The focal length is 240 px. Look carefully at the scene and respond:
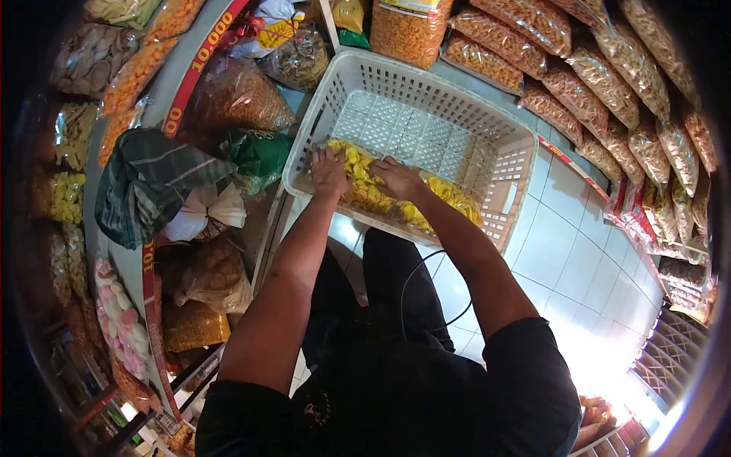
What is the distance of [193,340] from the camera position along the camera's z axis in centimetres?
52.4

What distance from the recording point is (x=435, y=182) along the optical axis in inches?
24.98

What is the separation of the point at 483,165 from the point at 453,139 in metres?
0.14

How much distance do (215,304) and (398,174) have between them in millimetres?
606

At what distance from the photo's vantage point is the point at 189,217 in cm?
38.6

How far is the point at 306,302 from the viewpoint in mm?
311

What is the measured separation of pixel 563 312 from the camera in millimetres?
786

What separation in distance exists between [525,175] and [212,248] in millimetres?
893

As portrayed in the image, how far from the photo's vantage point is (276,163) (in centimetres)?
49.6

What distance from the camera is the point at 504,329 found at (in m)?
0.24

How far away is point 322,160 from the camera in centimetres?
55.4

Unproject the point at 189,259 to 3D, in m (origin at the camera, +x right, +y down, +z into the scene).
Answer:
(-0.490, 0.096, 0.505)

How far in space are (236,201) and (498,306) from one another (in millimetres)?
507

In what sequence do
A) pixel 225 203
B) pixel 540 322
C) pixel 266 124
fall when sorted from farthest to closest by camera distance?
pixel 266 124
pixel 225 203
pixel 540 322

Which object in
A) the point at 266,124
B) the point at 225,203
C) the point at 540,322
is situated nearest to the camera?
the point at 540,322

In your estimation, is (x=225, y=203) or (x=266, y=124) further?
(x=266, y=124)

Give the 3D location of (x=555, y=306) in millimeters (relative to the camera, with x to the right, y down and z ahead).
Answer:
(900, 391, 796)

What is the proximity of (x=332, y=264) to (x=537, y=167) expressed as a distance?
873 millimetres

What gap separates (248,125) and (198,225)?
0.877 feet

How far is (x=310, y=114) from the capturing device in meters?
0.52

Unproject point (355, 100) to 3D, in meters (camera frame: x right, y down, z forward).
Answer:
(-0.038, -0.422, 0.719)
